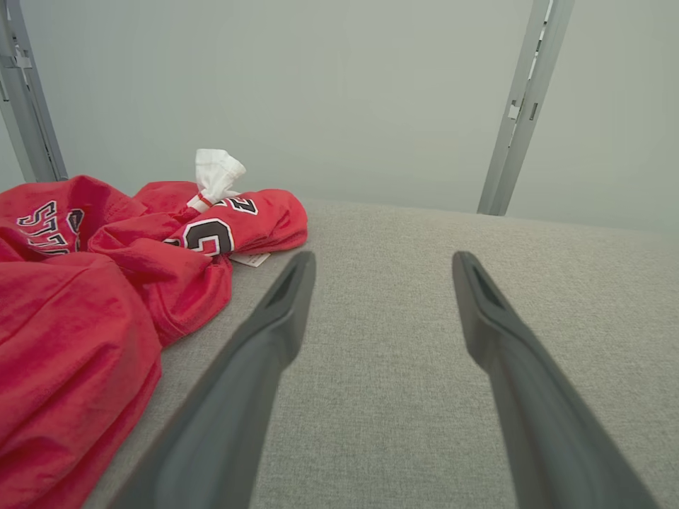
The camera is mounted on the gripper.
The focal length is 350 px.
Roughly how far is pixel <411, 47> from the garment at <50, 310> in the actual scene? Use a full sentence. The distance from pixel <411, 47> to the garment at <50, 310> is 68.7 centimeters.
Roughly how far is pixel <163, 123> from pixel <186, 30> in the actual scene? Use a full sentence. The distance from pixel <163, 123> to pixel <186, 30> is 19.5 centimeters.
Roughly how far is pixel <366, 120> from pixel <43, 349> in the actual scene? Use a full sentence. The distance from pixel <366, 120> to pixel <43, 349> is 66.6 centimeters.
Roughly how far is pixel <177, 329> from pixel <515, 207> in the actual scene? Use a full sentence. The distance from pixel <177, 329> to pixel <515, 207> is 78.7 centimeters.
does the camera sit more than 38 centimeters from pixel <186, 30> Yes.
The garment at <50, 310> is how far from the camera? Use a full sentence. The garment at <50, 310> is at a depth of 17.3 centimeters.
